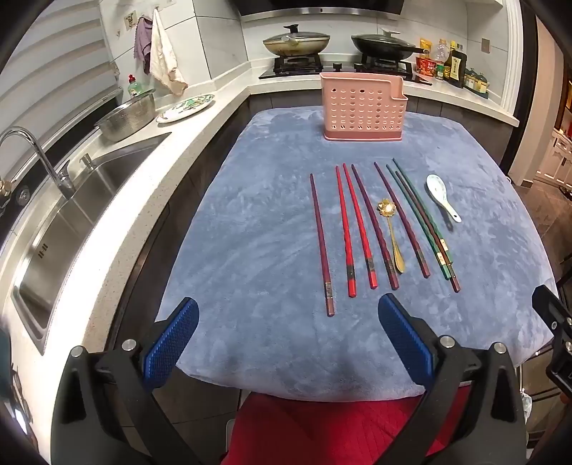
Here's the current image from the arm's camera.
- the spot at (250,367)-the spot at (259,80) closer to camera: the spot at (250,367)
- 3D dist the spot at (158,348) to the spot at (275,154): 16.6 inches
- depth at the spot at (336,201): 13.0 inches
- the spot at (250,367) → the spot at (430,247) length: 10.8 inches
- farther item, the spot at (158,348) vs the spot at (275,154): the spot at (275,154)
